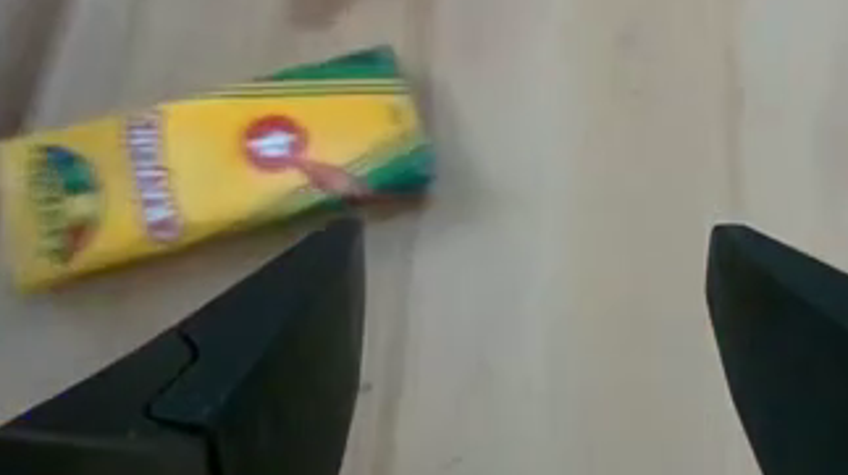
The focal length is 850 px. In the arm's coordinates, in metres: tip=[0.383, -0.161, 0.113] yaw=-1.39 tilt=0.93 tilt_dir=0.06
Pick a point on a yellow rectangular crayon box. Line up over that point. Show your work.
Yellow rectangular crayon box: pixel (127, 185)
Spot straight below the gripper: (440, 429)
Error right in the picture ≈ -0.073 m
Error up in the picture ≈ 0.046 m
Picture right, in the arm's axes = (cos(yaw), sin(yaw)) = (cos(-1.39), sin(-1.39)) = (0.180, -0.984)
Picture up, in the arm's axes = (-sin(yaw), cos(yaw)) = (0.984, 0.180)
Move = error right · picture right + error up · picture up = -0.073 · (0.180, -0.984) + 0.046 · (0.984, 0.180) = (0.032, 0.080) m
Goal = tip + move = (0.383, -0.161) + (0.032, 0.080) = (0.415, -0.081) m
Distance to move = √(0.032² + 0.080²) = 0.086 m
Lined up before the move (within 0.02 m)? 0.086 ≥ 0.02, so no
